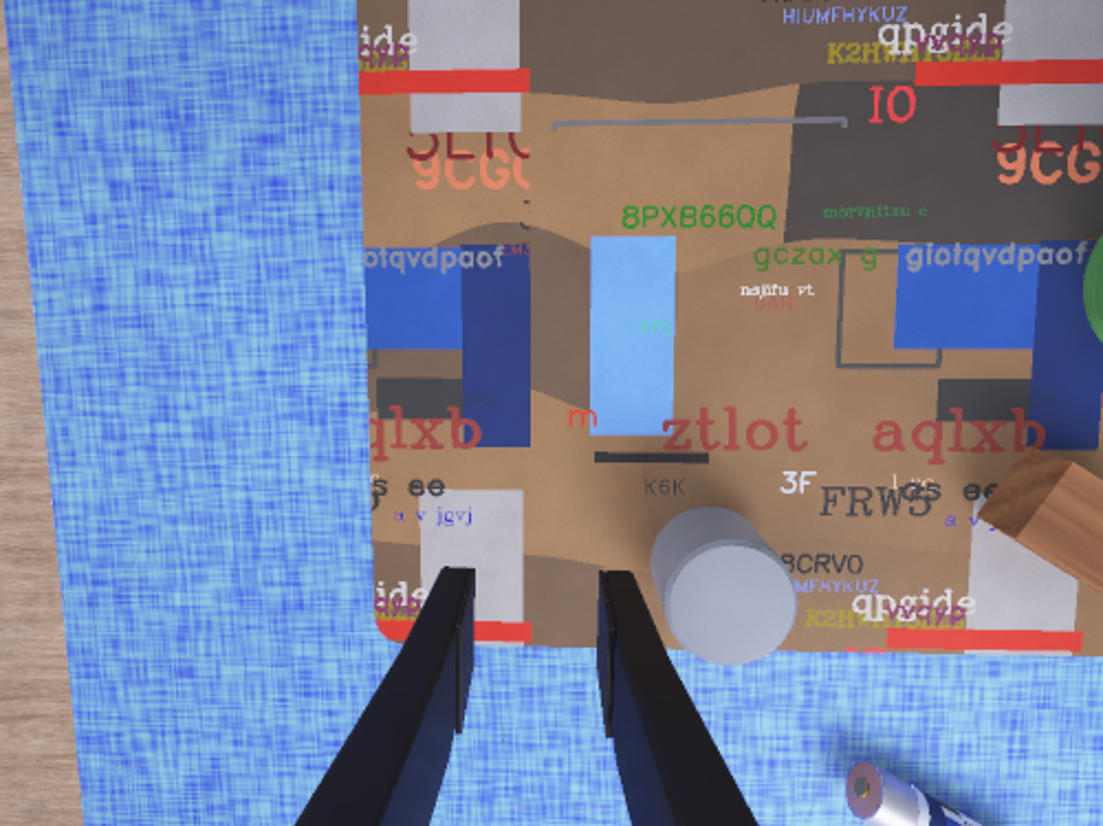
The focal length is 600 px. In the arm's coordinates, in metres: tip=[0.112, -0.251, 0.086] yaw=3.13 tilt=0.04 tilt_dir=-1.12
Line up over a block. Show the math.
Block: at (1073, 520)
Spot straight below the gripper: (545, 463)
Error right in the picture ≈ 0.167 m
Error up in the picture ≈ -0.008 m
Picture right, in the arm's axes = (cos(yaw), sin(yaw)) = (cos(3.13), sin(3.13)) = (-1.000, 0.012)
Picture up, in the arm's axes = (-sin(yaw), cos(yaw)) = (-0.012, -1.000)
Move = error right × picture right + error up × picture up = 0.167 × (-1.000, 0.012) + (-0.008) × (-0.012, -1.000) = (-0.167, 0.010) m
Goal = tip + move = (0.112, -0.251) + (-0.167, 0.010) = (-0.055, -0.241) m
Distance to move = √((-0.167)² + 0.010²) = 0.167 m
Lined up already (within 0.02 m)? 0.167 ≥ 0.02, so no
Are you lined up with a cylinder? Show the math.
Cylinder: at (723, 587)
Spot straight below the gripper: (545, 463)
Error right in the picture ≈ 0.055 m
Error up in the picture ≈ -0.028 m
Picture right, in the arm's axes = (cos(yaw), sin(yaw)) = (cos(3.13), sin(3.13)) = (-1.000, 0.012)
Picture up, in the arm's axes = (-sin(yaw), cos(yaw)) = (-0.012, -1.000)
Move = error right × picture right + error up × picture up = 0.055 × (-1.000, 0.012) + (-0.028) × (-0.012, -1.000) = (-0.055, 0.029) m
Goal = tip + move = (0.112, -0.251) + (-0.055, 0.029) = (0.057, -0.222) m
Distance to move = √((-0.055)² + 0.029²) = 0.062 m
Lined up (within 0.02 m)? 0.062 ≥ 0.02, so no
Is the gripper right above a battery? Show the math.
Battery: at (925, 822)
Spot straight below the gripper: (545, 463)
Error right in the picture ≈ 0.131 m
Error up in the picture ≈ -0.115 m
Picture right, in the arm's axes = (cos(yaw), sin(yaw)) = (cos(3.13), sin(3.13)) = (-1.000, 0.012)
Picture up, in the arm's axes = (-sin(yaw), cos(yaw)) = (-0.012, -1.000)
Move = error right × picture right + error up × picture up = 0.131 × (-1.000, 0.012) + (-0.115) × (-0.012, -1.000) = (-0.130, 0.117) m
Goal = tip + move = (0.112, -0.251) + (-0.130, 0.117) = (-0.018, -0.134) m
Distance to move = √((-0.130)² + 0.117²) = 0.175 m
Lined up (within 0.02 m)? 0.175 ≥ 0.02, so no
